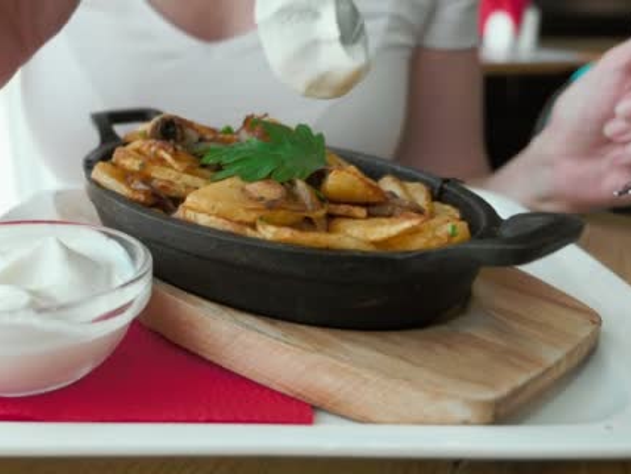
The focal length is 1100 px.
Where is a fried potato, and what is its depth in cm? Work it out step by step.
Location: (245, 205)
Edges: (188, 196), (323, 215)
Size in pixels = √((323 - 188)² + (215 - 196)²) = 136 px
Real size ≈ 5.9 cm
Distance = focal length × real size / size in pixels = 1100 × 5.9 / 136 = 47.7 cm
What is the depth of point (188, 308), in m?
0.468
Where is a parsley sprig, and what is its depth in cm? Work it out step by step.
Location: (271, 154)
Edges: (202, 162), (325, 147)
Size in pixels = √((325 - 202)² + (162 - 147)²) = 124 px
Real size ≈ 5.7 cm
Distance = focal length × real size / size in pixels = 1100 × 5.7 / 124 = 50.6 cm
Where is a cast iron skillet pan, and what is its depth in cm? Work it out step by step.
Location: (319, 268)
Edges: (101, 219), (576, 237)
Size in pixels = √((576 - 101)² + (237 - 219)²) = 475 px
Real size ≈ 19.4 cm
Distance = focal length × real size / size in pixels = 1100 × 19.4 / 475 = 44.9 cm
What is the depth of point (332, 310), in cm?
45.1
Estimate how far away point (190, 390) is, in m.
0.439
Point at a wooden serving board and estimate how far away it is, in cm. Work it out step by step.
Location: (400, 362)
Edges: (142, 317), (587, 353)
Size in pixels = √((587 - 142)² + (353 - 317)²) = 446 px
Real size ≈ 17.9 cm
Distance = focal length × real size / size in pixels = 1100 × 17.9 / 446 = 44.1 cm
